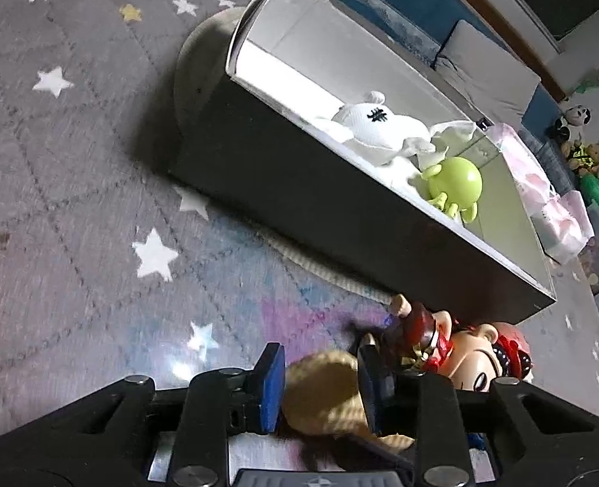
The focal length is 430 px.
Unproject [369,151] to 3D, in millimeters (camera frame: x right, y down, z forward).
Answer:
(50, -65, 298)

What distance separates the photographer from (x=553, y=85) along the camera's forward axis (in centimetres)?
244.9

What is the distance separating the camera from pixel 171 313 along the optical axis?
0.605 ft

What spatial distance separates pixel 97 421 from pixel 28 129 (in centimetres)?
16.6

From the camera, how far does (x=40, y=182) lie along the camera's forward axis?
172 millimetres

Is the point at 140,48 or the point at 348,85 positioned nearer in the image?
the point at 140,48

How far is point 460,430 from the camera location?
0.074 metres

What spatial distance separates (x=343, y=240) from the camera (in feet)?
0.799

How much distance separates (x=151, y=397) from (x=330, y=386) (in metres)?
0.087

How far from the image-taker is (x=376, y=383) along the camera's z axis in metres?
0.112

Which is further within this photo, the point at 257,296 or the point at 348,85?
the point at 348,85

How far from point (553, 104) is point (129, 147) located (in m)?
2.698

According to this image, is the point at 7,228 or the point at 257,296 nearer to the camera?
the point at 7,228

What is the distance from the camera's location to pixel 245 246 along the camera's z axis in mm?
230

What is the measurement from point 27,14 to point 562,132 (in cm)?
271.0

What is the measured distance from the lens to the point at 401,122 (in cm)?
32.1

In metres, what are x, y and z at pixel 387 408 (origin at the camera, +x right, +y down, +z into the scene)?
(0.022, 0.043, 0.104)

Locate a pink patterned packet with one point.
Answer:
[550,203]

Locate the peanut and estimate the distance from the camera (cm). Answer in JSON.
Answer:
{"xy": [324, 387], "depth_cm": 16.3}
